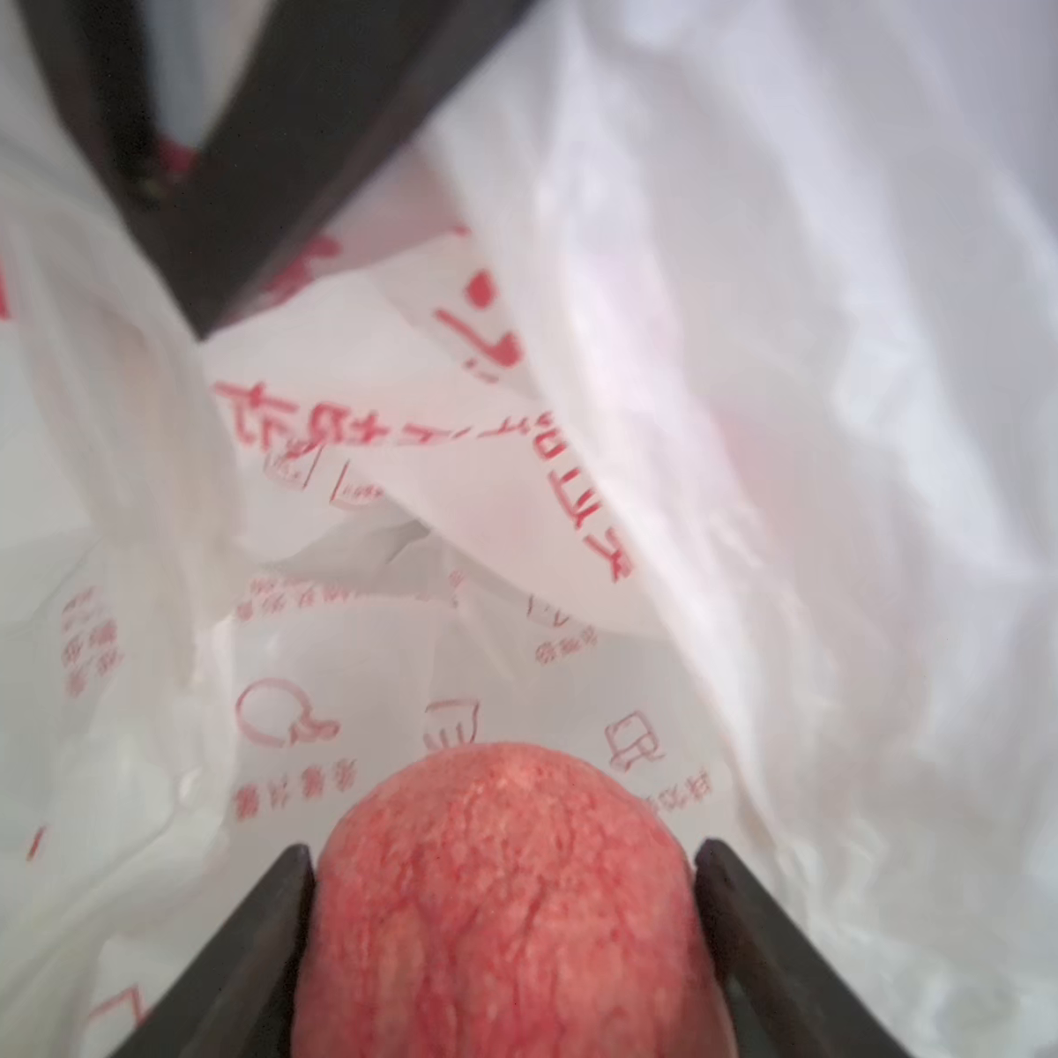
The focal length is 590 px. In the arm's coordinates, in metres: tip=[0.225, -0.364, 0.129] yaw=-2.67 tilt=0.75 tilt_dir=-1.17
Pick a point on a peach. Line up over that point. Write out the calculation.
Peach: at (502, 915)
Going straight down, the gripper lands at: (485, 867)
Error right in the picture ≈ 0.001 m
Error up in the picture ≈ 0.000 m
Picture right, in the arm's axes = (cos(yaw), sin(yaw)) = (cos(-2.67), sin(-2.67)) = (-0.891, -0.454)
Picture up, in the arm's axes = (-sin(yaw), cos(yaw)) = (0.454, -0.891)
Move = error right * picture right + error up * picture up = 0.001 * (-0.891, -0.454) + 0.000 * (0.454, -0.891) = (-0.001, 0.000) m
Goal = tip + move = (0.225, -0.364) + (-0.001, 0.000) = (0.224, -0.364) m
Length of the move = sqrt((-0.001)^2 + 0.000^2) = 0.001 m
Lined up to begin with (within 0.02 m)? 0.001 < 0.02, so yes
